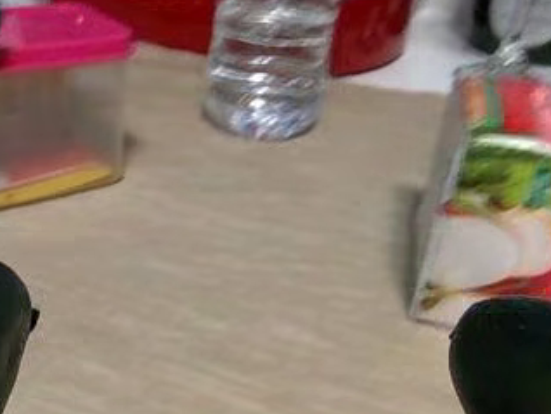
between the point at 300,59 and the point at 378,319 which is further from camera point at 300,59
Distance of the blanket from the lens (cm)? no blanket visible
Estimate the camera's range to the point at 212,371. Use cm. 19.9
